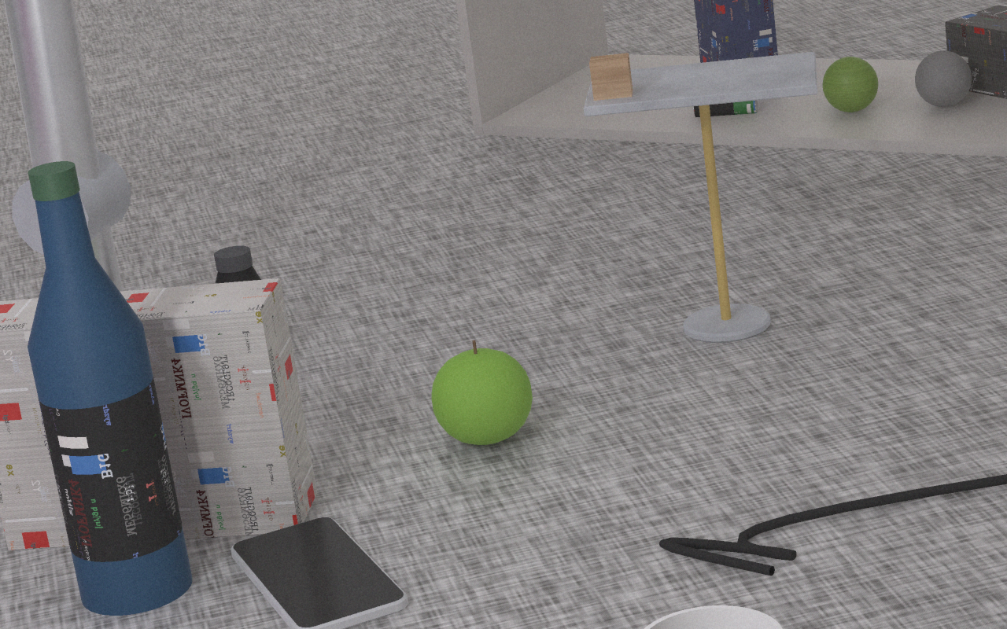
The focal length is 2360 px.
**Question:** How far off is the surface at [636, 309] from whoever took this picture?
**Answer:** 2.00 m

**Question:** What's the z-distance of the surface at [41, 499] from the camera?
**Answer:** 1.68 m

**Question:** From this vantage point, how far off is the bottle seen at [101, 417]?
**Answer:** 1.53 m

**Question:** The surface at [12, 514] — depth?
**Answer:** 1.69 m

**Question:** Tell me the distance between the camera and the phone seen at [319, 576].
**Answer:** 1.57 m

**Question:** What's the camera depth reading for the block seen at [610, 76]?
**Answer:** 1.83 m

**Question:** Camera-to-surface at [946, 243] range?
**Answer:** 2.05 m

